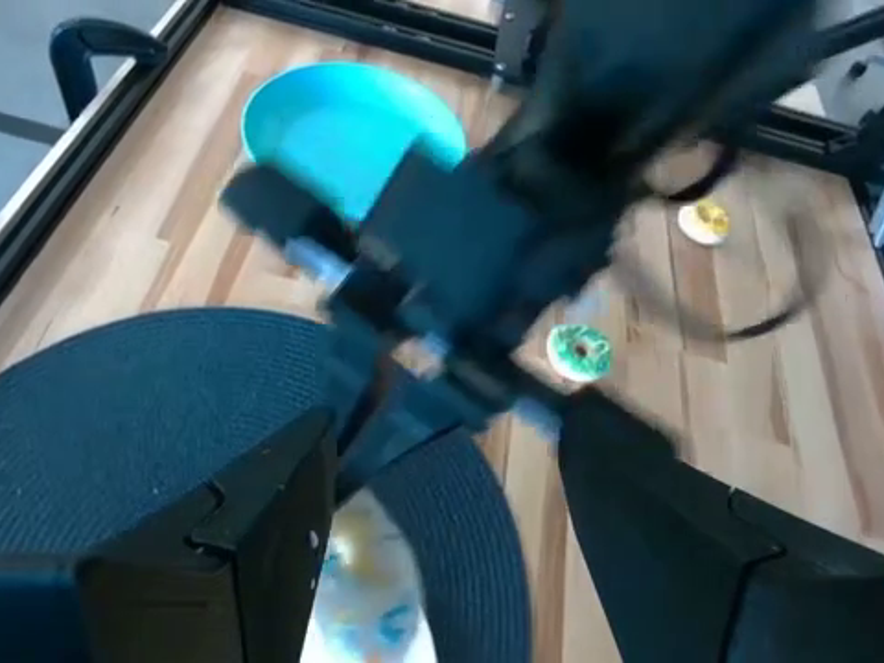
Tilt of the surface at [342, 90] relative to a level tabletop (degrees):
35 degrees
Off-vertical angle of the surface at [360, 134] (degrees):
90 degrees
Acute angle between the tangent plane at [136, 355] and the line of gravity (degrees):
90 degrees
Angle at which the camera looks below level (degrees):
54 degrees
